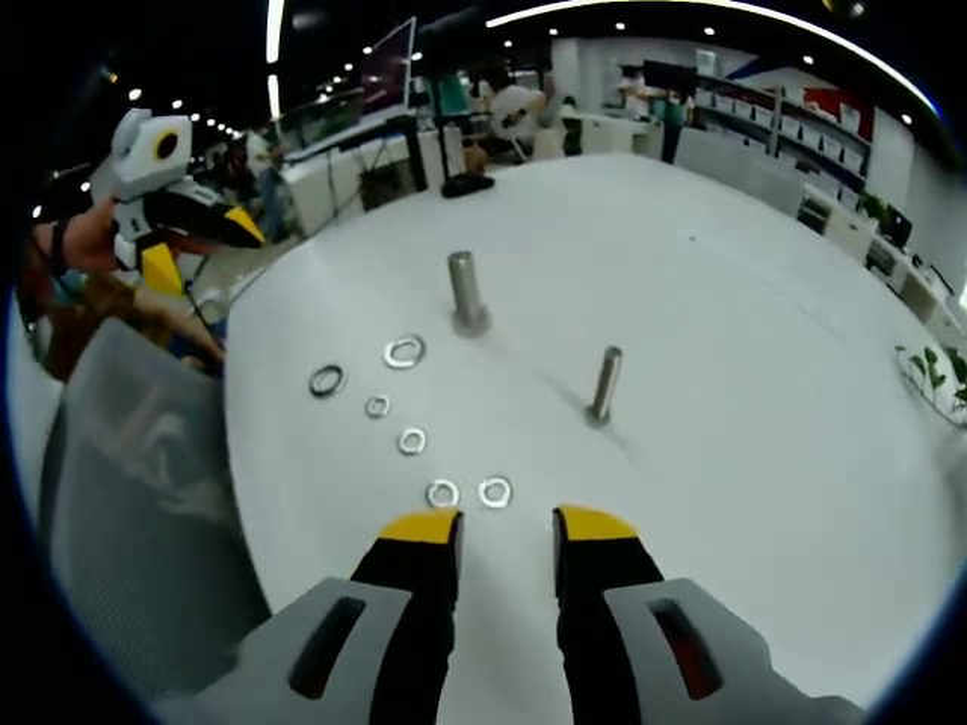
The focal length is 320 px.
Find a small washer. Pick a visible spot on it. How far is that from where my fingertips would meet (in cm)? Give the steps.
Where the fingertips would meet: pixel (504, 516), depth ≈ 12.5 cm
Small washer: pixel (411, 340), depth ≈ 26.1 cm
Ahead = object depth - fingertip depth = 26.1 - 12.5 = 13.6 cm
Right of the fingertips ≈ -7.3 cm
Down from the fingertips ≈ -8.6 cm
Total distance = √(ahead² + right² + down²) = √(13.6² + (-7.3)² + (-8.6)²) = 17.7 cm
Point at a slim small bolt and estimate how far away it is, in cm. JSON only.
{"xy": [599, 411], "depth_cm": 18.4}
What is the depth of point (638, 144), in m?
2.488
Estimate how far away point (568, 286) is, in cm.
29.5
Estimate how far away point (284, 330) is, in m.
0.297
